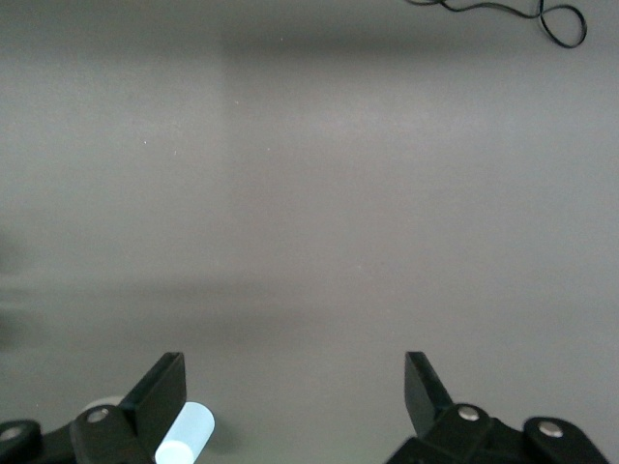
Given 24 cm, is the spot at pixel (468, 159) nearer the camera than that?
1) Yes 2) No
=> 2
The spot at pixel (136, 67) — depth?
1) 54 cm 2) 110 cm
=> 1
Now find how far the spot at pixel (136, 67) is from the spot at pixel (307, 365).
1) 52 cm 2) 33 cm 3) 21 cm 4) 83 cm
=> 1
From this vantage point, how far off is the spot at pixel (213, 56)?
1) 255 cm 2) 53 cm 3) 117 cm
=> 2
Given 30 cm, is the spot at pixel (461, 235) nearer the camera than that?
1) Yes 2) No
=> 2
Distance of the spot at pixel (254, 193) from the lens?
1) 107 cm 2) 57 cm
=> 2
